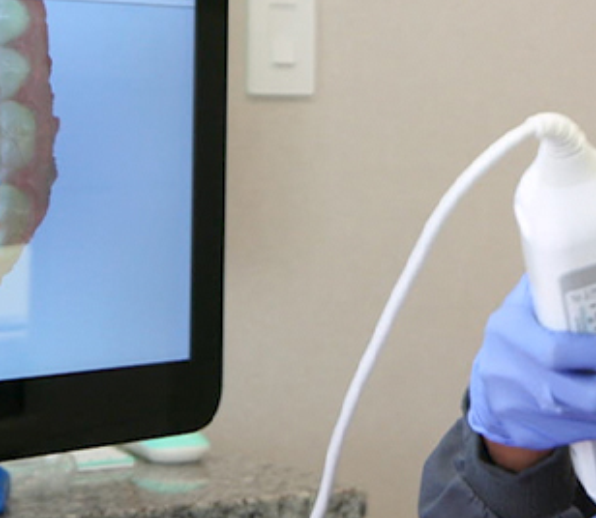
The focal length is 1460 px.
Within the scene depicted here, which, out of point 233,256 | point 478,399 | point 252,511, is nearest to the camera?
point 478,399

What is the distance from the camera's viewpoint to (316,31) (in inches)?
66.7

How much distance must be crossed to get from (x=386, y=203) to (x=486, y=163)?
3.23 ft

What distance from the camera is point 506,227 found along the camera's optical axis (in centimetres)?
179

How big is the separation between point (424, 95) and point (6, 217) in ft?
2.92

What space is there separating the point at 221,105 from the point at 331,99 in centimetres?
69

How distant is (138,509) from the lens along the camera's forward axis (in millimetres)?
1184

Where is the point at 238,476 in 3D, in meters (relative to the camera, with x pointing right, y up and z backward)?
(-0.05, -0.20, -1.34)

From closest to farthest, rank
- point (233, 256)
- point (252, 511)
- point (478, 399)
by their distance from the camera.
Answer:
1. point (478, 399)
2. point (252, 511)
3. point (233, 256)

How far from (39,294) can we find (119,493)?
0.35 m

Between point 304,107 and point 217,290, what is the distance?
0.69 metres

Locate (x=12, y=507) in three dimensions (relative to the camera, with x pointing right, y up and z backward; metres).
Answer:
(-0.23, -0.20, -1.20)

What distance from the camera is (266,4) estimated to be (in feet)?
5.47

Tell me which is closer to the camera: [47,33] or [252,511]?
[47,33]

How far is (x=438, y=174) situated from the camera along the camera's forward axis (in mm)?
1753

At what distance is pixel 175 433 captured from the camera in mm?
1022

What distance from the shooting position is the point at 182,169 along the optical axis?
102cm

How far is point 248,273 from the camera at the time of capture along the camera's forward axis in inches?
66.8

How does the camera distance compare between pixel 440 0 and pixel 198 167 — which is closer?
pixel 198 167

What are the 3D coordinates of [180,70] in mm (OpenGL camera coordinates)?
(-80, 130, -1007)

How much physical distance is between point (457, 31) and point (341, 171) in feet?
0.74

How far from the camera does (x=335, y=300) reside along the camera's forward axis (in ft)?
5.68

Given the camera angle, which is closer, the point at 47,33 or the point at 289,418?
the point at 47,33
